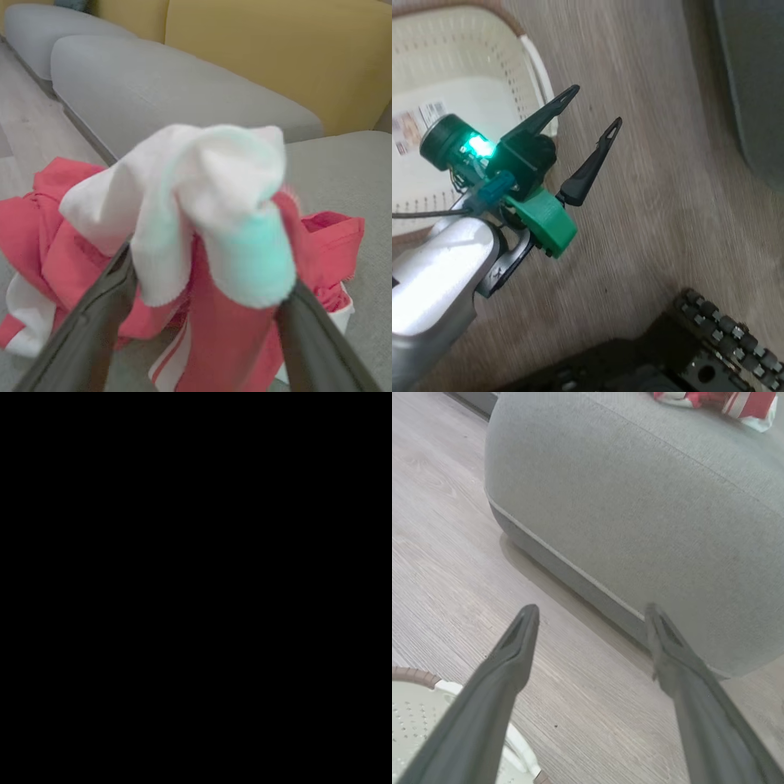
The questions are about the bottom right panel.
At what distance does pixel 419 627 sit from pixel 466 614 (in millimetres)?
69

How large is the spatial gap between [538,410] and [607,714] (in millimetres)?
473

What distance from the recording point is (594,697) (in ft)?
1.449

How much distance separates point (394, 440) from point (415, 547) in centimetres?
44.3

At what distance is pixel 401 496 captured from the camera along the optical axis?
0.590 metres

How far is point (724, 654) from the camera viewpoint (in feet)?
1.244

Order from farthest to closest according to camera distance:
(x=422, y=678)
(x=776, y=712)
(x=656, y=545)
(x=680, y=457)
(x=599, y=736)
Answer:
(x=776, y=712) > (x=599, y=736) > (x=656, y=545) > (x=680, y=457) > (x=422, y=678)

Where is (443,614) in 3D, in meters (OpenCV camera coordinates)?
(-0.239, 0.044, 0.445)

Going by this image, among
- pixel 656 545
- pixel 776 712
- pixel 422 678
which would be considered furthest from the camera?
pixel 776 712

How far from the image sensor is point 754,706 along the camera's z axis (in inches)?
21.28

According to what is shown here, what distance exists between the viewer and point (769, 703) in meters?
0.558

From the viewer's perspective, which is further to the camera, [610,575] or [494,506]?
[494,506]

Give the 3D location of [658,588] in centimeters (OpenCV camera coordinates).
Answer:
(10.2, 0.0, 38.5)

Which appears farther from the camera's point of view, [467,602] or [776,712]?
[776,712]

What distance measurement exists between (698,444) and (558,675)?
392 mm

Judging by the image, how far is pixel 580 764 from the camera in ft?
1.219

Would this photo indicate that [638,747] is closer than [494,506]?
Yes

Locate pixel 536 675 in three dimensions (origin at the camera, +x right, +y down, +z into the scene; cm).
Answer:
(-8.3, 13.8, 43.1)

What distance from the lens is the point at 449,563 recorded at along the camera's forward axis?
0.515 metres

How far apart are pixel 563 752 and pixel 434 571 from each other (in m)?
0.378

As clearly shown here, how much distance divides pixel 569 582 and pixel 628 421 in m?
0.278

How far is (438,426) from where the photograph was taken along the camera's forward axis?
0.849 metres

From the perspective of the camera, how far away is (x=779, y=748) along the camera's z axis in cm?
49.4
